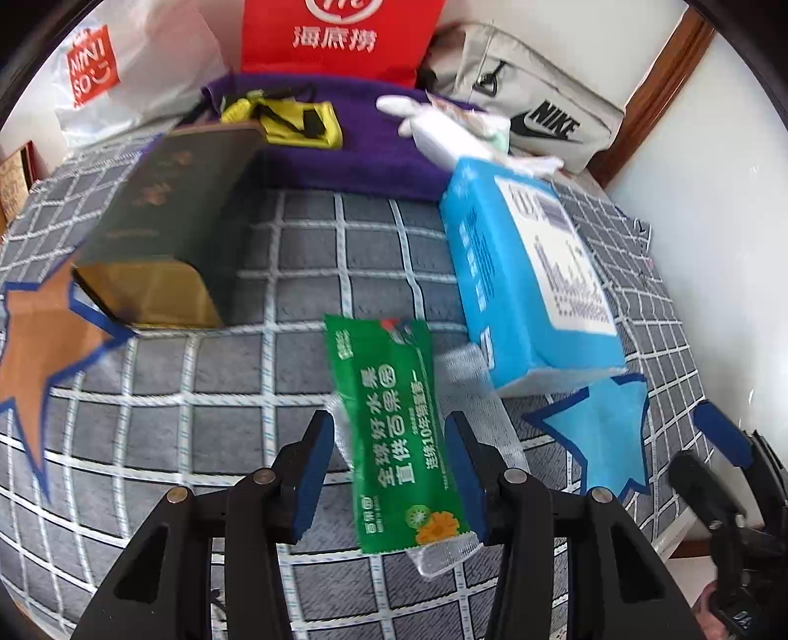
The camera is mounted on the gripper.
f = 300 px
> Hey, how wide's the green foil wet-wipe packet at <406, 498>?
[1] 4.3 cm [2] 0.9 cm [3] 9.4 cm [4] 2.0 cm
[1] 4.3 cm
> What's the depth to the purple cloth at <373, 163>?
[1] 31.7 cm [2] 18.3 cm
[2] 18.3 cm
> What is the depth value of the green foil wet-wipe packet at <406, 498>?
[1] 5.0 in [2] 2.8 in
[1] 5.0 in
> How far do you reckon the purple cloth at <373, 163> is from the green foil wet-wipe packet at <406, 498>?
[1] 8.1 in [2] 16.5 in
[1] 8.1 in
